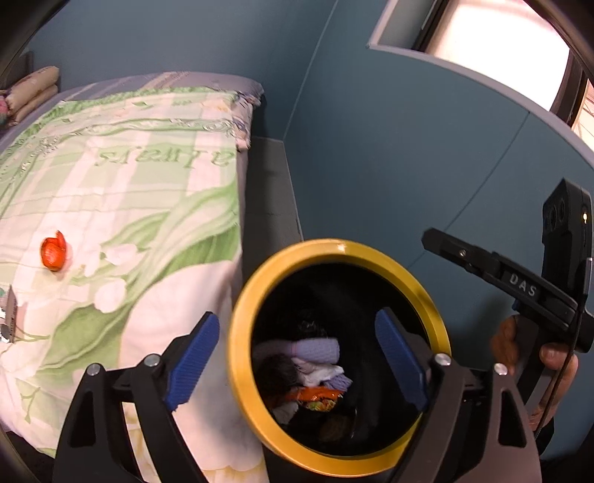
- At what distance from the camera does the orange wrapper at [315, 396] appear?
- Looking through the camera, the orange wrapper at [315, 396] is about 349mm away.
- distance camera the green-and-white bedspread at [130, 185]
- The green-and-white bedspread at [130, 185] appears at a camera distance of 325mm.
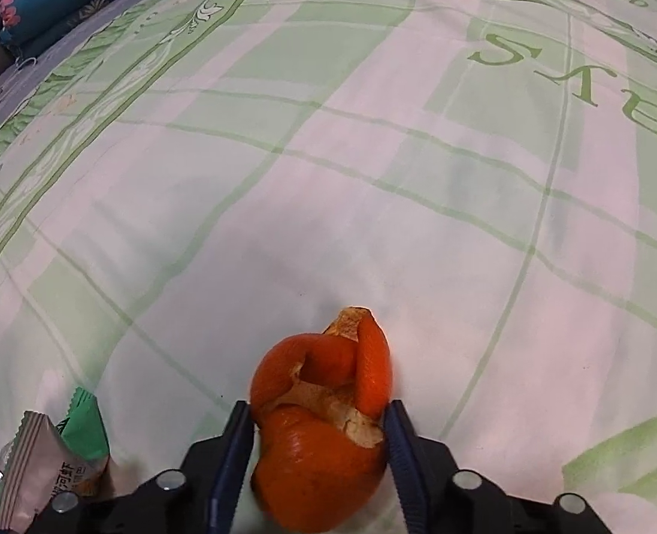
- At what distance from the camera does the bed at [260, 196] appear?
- Looking through the camera, the bed at [260, 196] is about 192mm away.
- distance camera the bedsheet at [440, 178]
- The bedsheet at [440, 178] appears at a camera distance of 175mm.
